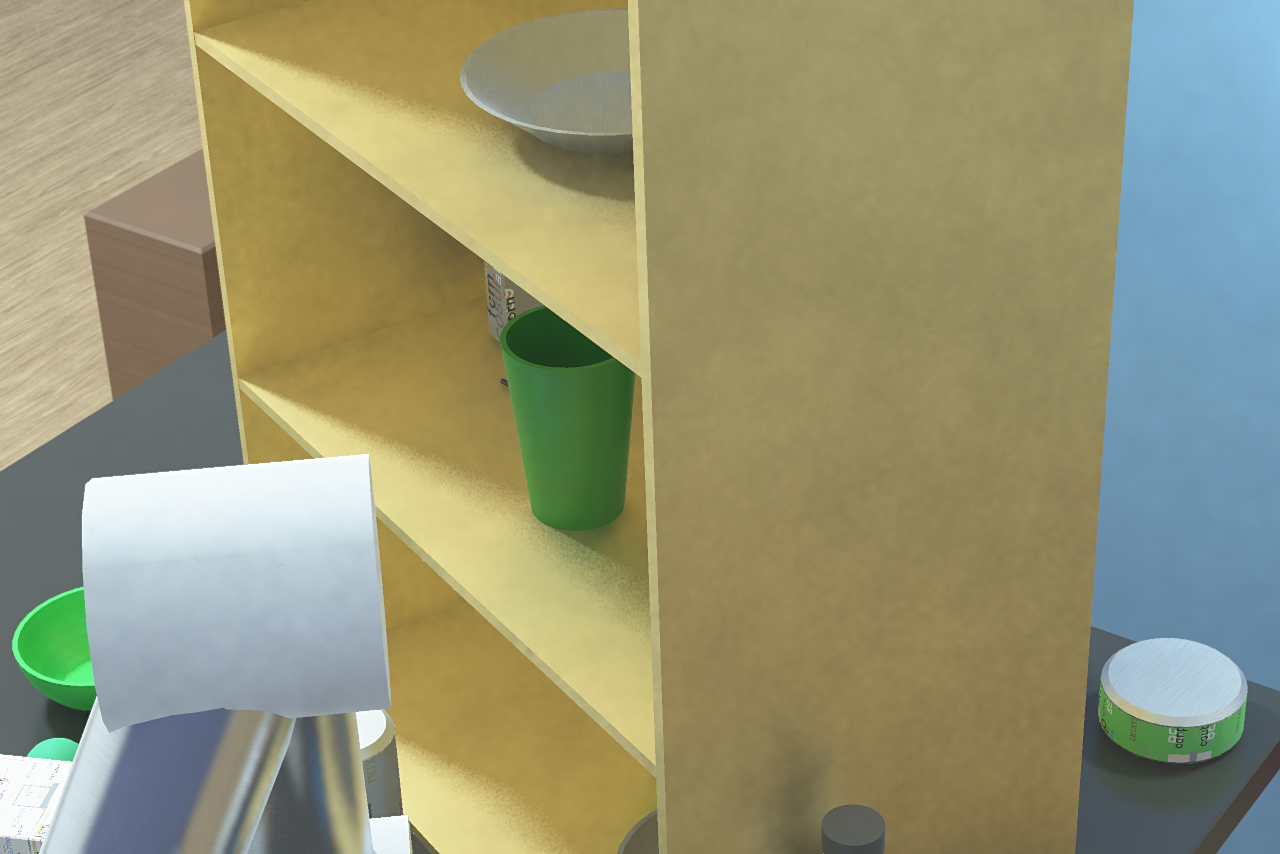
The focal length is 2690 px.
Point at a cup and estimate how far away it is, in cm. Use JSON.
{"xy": [568, 420], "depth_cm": 135.6}
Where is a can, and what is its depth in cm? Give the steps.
Position in the image: (1172, 701)
Opposite edges: (1100, 693), (1244, 708)
Size in the image = √((1244 - 1100)² + (708 - 693)²) = 145 px
True size ≈ 8.3 cm
Distance from the camera = focal length × true size / size in the image = 2690 × 8.3 / 145 = 154.0 cm
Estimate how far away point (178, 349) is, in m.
3.040
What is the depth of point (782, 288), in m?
1.137
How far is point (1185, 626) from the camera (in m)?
1.963
